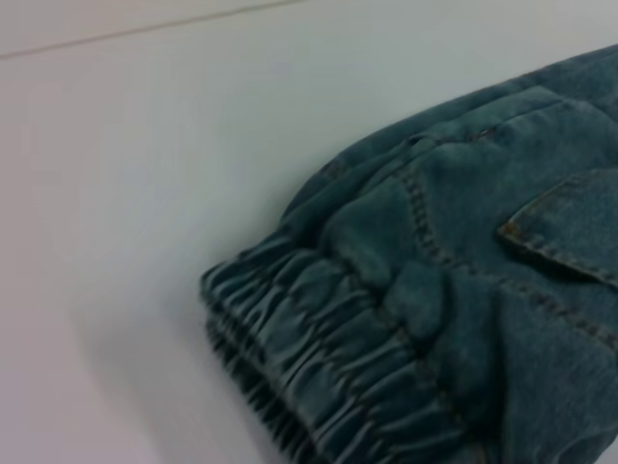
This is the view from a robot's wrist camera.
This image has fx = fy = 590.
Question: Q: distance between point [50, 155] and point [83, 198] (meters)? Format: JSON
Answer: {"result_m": 0.030}

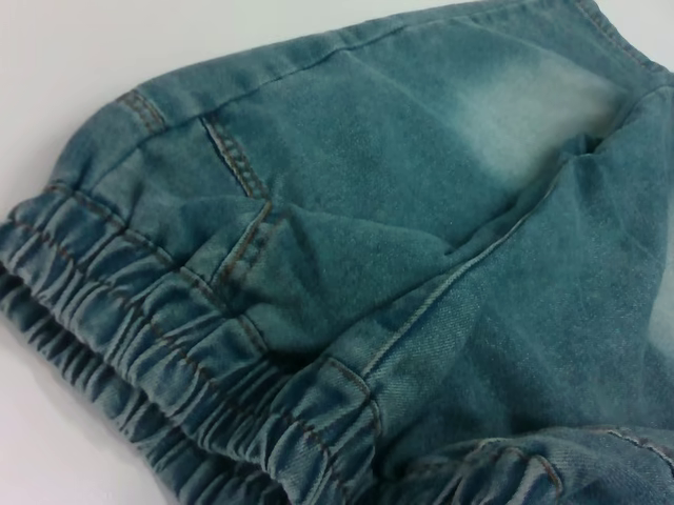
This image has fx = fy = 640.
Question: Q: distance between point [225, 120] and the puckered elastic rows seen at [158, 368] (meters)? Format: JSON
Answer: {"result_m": 0.133}

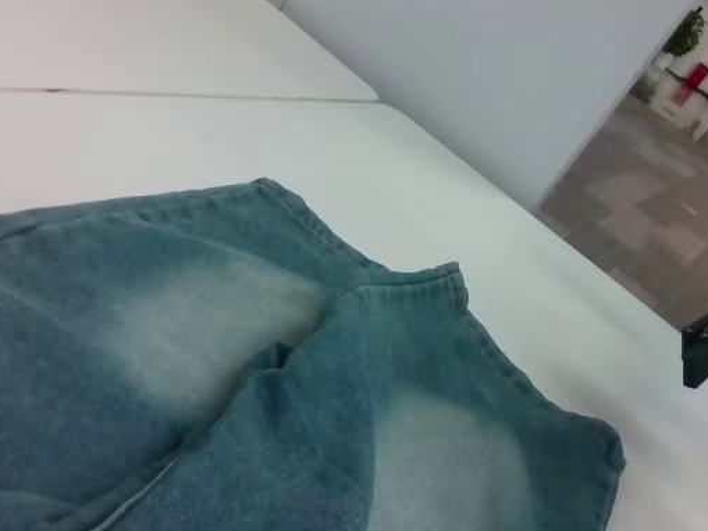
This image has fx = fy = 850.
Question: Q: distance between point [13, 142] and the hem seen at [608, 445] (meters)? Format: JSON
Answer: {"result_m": 0.391}

